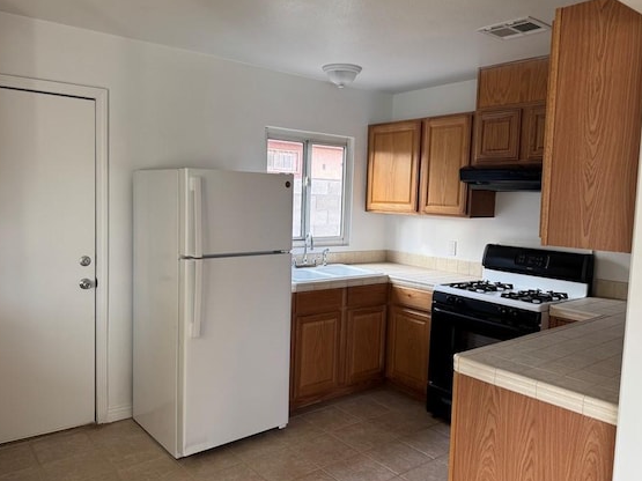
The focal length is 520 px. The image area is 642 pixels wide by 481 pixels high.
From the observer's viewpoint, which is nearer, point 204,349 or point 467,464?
point 467,464

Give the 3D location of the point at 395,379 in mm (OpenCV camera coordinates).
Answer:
(550, 1037, 3854)

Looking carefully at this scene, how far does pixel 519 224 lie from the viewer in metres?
3.66

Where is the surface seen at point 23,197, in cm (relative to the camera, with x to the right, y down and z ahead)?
(-164, -24, 284)

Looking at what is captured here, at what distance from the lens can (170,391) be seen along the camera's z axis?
111 inches

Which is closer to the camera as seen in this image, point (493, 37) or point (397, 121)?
point (493, 37)

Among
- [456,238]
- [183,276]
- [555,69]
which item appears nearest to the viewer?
[555,69]

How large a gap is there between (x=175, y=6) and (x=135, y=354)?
202 centimetres

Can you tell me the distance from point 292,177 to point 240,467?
5.34 feet

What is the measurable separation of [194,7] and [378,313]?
2.37 m

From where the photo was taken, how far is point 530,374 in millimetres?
1656

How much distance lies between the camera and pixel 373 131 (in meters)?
4.31

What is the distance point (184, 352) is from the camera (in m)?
2.70

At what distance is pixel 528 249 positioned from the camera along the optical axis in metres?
3.54

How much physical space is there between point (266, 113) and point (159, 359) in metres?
1.86

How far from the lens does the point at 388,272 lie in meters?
3.99

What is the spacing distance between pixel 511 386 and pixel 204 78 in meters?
2.72

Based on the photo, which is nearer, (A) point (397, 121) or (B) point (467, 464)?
(B) point (467, 464)

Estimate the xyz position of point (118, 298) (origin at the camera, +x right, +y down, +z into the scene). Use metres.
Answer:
(-1.26, 0.36, 3.20)

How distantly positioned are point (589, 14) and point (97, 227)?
271 cm

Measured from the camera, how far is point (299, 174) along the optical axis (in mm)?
4102

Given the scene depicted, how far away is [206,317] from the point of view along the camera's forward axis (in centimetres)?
274

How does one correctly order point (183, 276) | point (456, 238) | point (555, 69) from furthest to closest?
point (456, 238), point (183, 276), point (555, 69)
